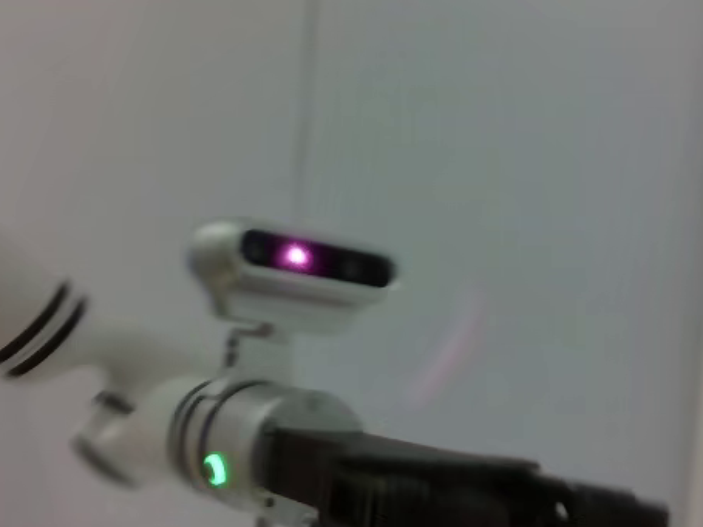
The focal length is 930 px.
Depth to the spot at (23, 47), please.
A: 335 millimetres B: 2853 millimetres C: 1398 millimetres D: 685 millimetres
D
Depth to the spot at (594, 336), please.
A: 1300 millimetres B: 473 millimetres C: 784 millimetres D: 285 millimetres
C
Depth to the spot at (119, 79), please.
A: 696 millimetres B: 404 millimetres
A
